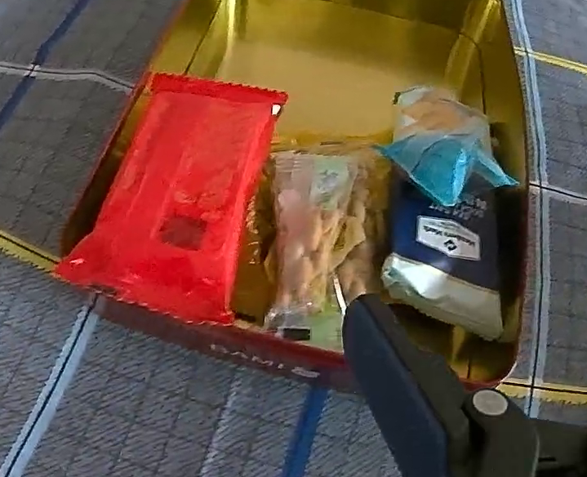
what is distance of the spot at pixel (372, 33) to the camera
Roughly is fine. 12 inches.
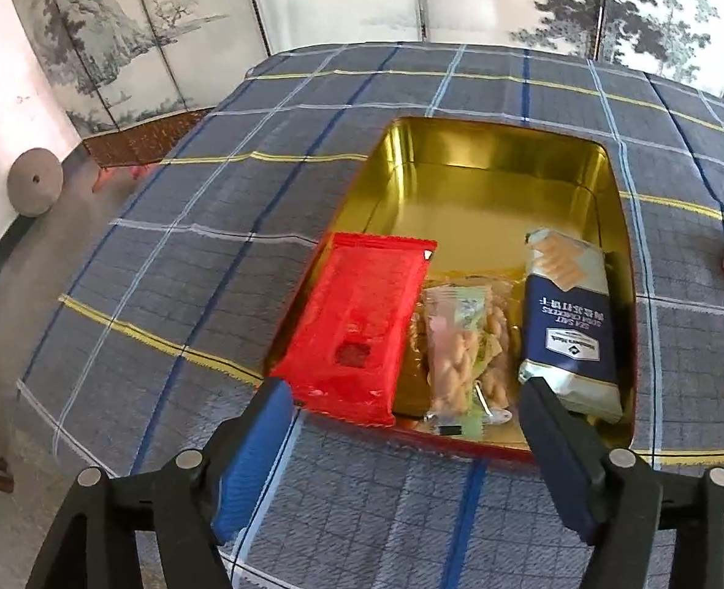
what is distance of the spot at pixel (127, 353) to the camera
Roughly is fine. 10 inches.
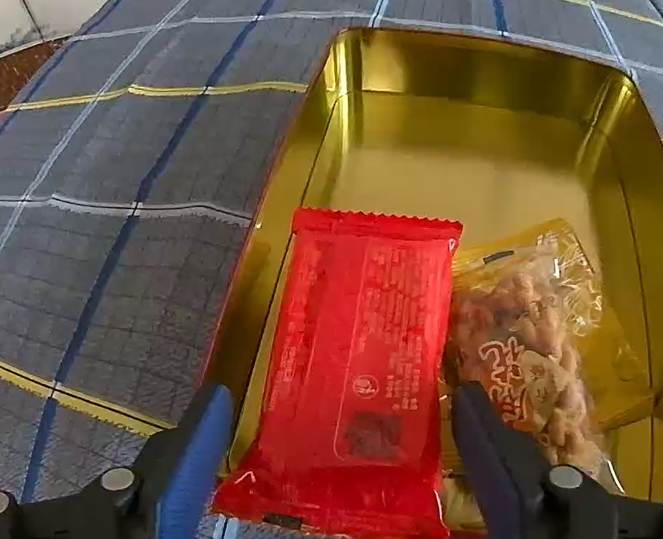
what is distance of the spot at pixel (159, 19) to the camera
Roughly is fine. 15 inches.
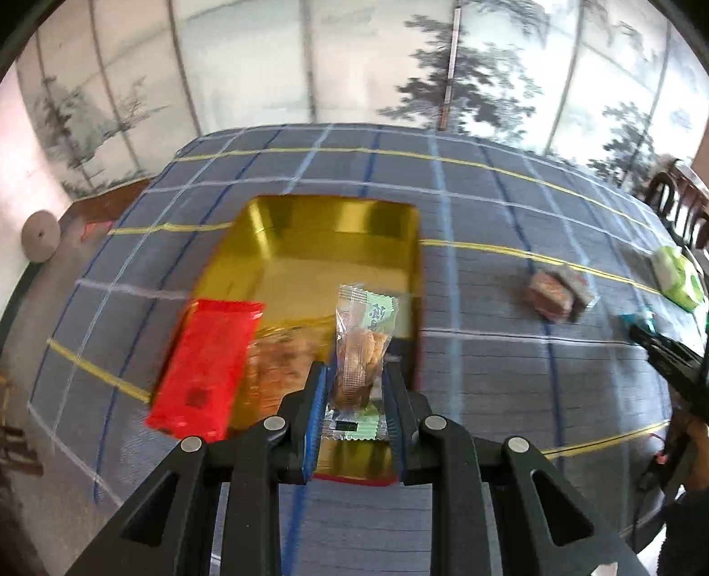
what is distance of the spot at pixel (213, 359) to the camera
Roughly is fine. 6 inches.
